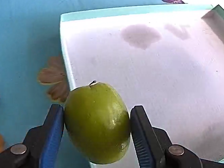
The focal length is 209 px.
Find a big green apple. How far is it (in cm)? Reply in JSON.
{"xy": [97, 123], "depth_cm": 10.2}
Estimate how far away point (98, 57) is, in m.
0.266
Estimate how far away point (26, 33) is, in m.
0.288
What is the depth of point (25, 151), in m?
0.073
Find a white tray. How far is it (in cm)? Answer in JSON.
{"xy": [162, 60], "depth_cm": 27.0}
